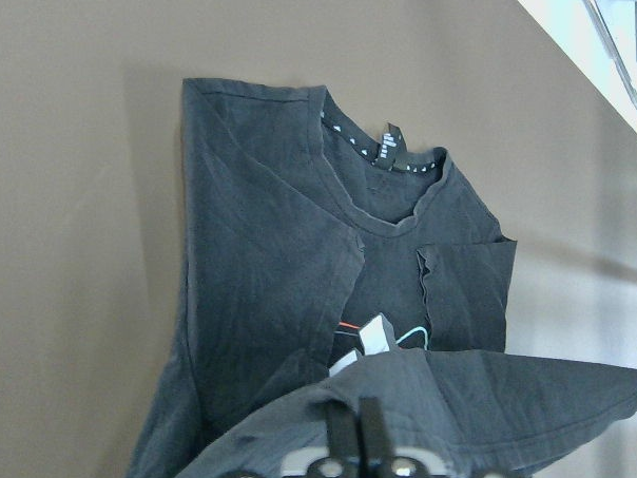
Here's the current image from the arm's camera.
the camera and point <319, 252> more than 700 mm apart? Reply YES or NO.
NO
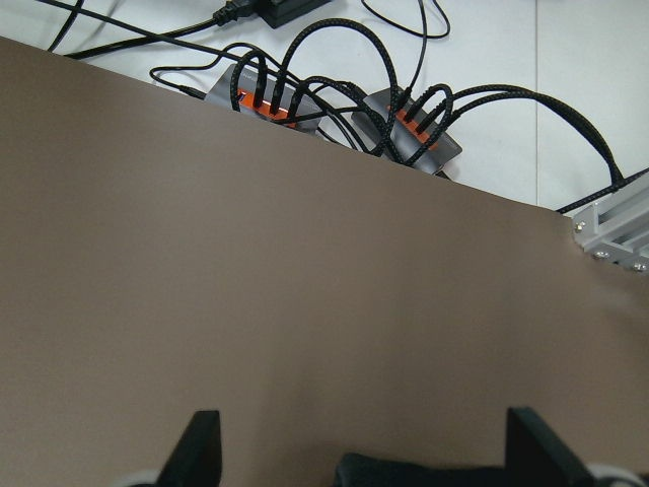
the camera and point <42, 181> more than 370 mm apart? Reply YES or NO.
NO
